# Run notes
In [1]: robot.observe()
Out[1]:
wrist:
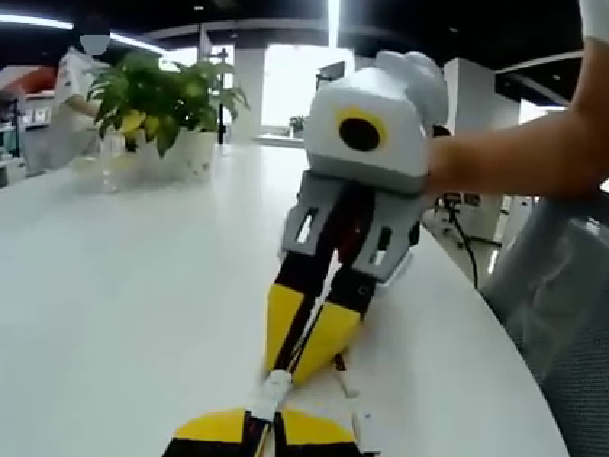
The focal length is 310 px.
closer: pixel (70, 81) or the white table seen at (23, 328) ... white table seen at (23, 328)
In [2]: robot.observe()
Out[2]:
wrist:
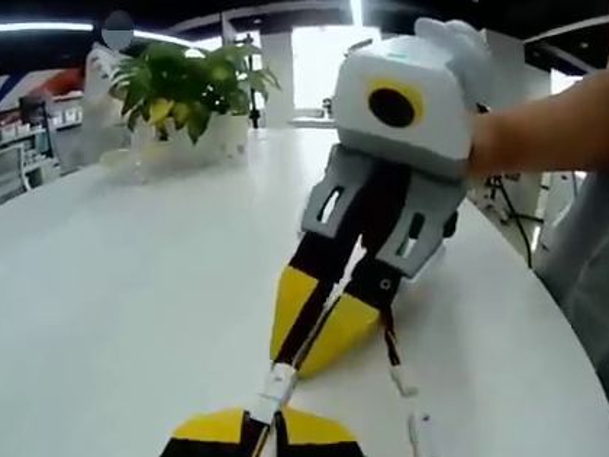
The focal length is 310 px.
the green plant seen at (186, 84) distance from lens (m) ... 0.56
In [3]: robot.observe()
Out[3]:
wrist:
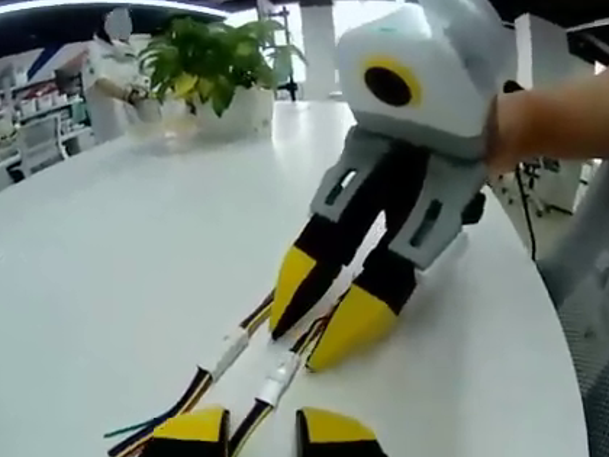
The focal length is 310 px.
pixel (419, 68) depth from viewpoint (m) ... 0.11
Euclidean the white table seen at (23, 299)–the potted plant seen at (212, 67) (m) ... 0.57
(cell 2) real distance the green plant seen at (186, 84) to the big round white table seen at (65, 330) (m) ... 0.55
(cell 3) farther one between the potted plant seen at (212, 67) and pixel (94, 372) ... potted plant seen at (212, 67)
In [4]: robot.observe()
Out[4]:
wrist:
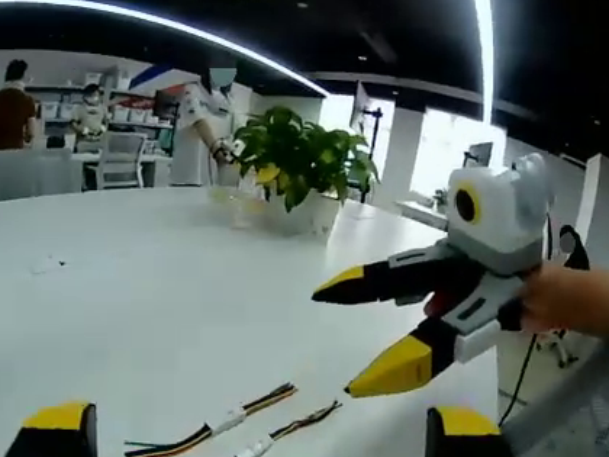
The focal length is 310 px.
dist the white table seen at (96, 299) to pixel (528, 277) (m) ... 0.44
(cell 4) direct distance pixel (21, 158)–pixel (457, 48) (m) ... 4.63
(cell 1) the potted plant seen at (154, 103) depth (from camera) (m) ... 0.55
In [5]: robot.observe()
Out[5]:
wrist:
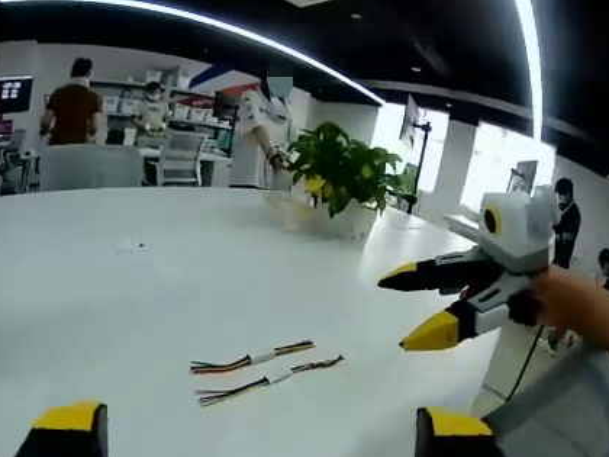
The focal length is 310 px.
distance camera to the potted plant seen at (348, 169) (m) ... 0.84
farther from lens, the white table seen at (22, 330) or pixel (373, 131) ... pixel (373, 131)
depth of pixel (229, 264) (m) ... 0.56
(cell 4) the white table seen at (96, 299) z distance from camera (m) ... 0.30
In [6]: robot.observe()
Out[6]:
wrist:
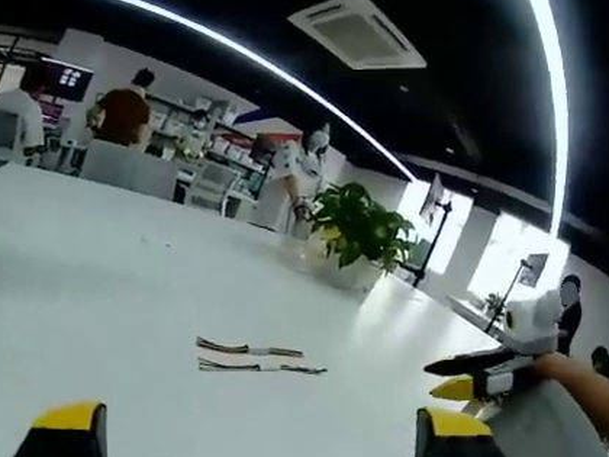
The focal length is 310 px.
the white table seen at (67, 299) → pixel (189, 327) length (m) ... 0.16
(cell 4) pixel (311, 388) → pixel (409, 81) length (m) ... 5.75
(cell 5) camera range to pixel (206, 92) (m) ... 5.42
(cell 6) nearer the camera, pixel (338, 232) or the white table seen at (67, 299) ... white table seen at (67, 299)
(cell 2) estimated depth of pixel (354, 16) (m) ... 4.35
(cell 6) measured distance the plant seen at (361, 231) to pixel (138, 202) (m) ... 0.74
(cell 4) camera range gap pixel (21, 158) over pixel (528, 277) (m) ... 0.54
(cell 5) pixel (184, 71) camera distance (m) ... 5.02
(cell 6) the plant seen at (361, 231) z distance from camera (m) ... 0.92
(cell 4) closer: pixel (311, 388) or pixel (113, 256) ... pixel (311, 388)
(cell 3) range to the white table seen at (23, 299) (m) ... 0.18
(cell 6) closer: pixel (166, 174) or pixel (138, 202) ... pixel (138, 202)
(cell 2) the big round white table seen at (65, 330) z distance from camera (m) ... 0.16
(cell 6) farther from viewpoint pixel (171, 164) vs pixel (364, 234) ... pixel (171, 164)
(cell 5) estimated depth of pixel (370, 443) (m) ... 0.23
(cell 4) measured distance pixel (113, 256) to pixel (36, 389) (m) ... 0.31
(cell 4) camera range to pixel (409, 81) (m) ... 4.88
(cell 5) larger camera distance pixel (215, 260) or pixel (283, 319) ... pixel (215, 260)
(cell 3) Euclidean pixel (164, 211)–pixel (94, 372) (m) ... 0.23
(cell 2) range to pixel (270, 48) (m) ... 5.12
